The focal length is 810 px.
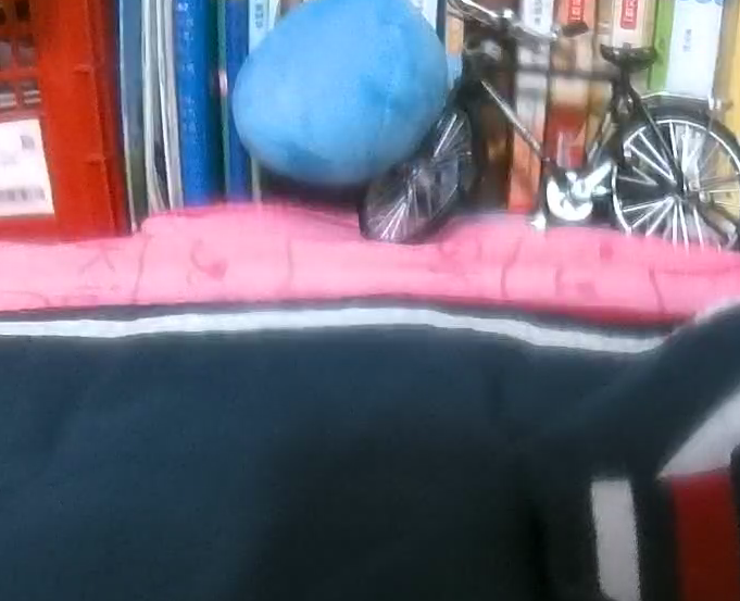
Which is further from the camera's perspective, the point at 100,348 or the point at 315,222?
the point at 315,222

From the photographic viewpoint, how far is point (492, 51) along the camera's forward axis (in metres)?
0.309

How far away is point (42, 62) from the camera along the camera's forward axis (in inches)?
11.48

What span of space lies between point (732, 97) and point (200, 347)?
250 millimetres

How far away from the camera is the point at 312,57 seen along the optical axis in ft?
0.854

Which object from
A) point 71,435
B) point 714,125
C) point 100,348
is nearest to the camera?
point 71,435

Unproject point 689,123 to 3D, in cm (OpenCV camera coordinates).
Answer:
(12.7, -7.6, 30.7)

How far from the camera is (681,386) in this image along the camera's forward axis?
19.3 cm

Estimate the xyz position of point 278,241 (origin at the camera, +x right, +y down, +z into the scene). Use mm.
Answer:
(-33, -22, 296)

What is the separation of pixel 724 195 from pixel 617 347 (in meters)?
0.122

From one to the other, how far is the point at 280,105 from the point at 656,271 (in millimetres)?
142

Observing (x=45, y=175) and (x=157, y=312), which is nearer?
(x=157, y=312)

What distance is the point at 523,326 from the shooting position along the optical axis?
0.234 meters

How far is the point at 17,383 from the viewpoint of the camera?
0.214 meters

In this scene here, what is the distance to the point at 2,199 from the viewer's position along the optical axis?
32.1 cm

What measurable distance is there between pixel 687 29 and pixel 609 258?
12.0cm

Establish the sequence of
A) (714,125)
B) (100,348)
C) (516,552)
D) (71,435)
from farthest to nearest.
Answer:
1. (714,125)
2. (100,348)
3. (71,435)
4. (516,552)

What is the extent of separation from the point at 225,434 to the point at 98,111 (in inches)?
6.68

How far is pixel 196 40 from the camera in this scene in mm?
301

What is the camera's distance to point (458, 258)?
11.11 inches

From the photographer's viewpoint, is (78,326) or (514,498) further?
(78,326)

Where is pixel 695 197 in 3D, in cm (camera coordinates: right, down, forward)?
(12.7, -4.4, 30.1)
